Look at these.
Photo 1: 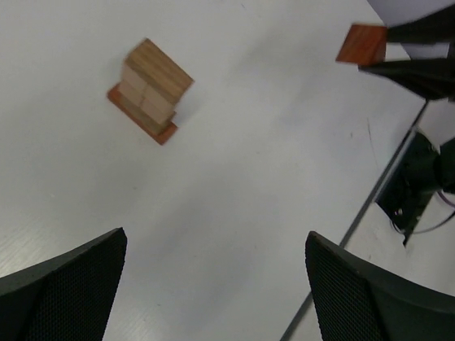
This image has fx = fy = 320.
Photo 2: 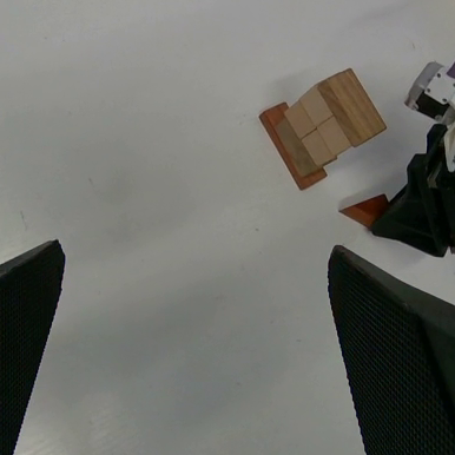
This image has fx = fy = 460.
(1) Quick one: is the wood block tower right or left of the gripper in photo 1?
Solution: left
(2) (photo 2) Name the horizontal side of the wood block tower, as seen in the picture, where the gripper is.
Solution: left
